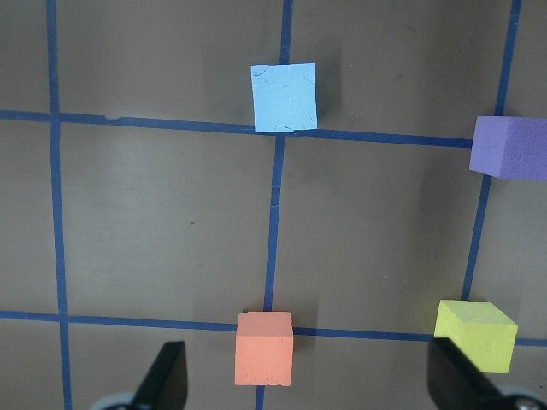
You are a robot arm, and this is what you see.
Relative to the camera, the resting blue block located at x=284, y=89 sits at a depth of thirty-seven centimetres.
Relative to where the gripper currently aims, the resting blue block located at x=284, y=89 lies zero centimetres to the left and fifteen centimetres up.
